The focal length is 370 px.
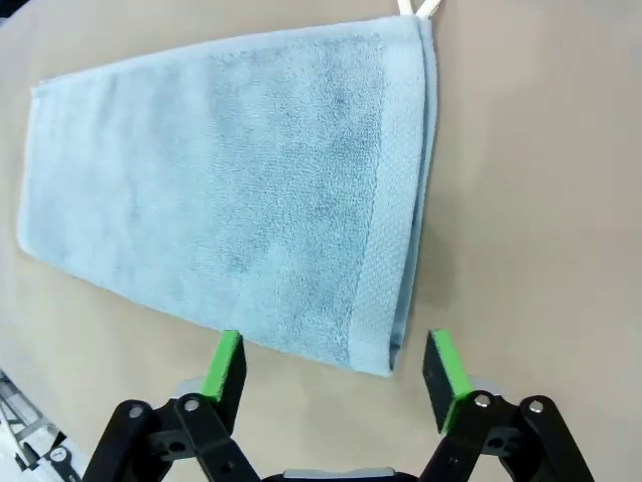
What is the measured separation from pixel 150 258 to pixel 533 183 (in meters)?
0.232

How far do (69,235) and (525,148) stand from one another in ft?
1.125

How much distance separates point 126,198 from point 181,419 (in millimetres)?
190

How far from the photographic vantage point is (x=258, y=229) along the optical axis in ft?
0.642

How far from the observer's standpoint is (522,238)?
0.485 ft

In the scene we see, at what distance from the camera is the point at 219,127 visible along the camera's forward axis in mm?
193

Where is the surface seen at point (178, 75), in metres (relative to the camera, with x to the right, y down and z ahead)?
(-0.087, -0.102, 0.197)

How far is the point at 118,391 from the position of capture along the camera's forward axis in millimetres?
295

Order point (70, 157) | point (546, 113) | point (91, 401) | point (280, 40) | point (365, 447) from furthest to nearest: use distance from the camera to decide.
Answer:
point (91, 401), point (70, 157), point (365, 447), point (280, 40), point (546, 113)

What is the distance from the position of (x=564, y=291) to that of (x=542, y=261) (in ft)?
0.064

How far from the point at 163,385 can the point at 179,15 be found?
27.2cm

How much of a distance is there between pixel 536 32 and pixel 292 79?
121 mm

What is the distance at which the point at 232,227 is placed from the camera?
20.2cm

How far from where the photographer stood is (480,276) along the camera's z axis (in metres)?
0.159

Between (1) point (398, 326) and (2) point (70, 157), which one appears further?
(2) point (70, 157)

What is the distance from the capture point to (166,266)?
22.7cm

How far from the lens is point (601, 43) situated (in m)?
0.113

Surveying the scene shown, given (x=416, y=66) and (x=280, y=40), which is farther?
(x=280, y=40)

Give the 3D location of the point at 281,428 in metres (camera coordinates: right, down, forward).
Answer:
(-0.027, 0.125, 0.223)

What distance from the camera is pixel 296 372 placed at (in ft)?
0.681

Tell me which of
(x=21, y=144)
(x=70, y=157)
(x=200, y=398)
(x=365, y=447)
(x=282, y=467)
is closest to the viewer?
(x=200, y=398)

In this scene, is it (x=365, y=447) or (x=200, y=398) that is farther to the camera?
(x=365, y=447)

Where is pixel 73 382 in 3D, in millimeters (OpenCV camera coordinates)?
(-293, 165, 338)
